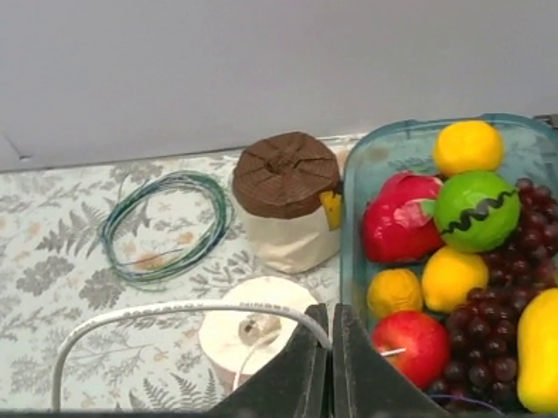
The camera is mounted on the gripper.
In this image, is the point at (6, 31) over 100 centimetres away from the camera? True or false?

False.

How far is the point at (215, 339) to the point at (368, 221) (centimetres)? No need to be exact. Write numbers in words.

Twenty centimetres.

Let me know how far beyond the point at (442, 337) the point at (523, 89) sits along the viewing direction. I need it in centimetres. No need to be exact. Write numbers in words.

Twenty-one centimetres.

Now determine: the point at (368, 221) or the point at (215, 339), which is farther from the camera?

The point at (368, 221).

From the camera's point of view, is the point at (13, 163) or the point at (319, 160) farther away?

The point at (13, 163).

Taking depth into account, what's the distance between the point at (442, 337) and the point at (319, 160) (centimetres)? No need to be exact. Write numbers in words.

Twenty-two centimetres.

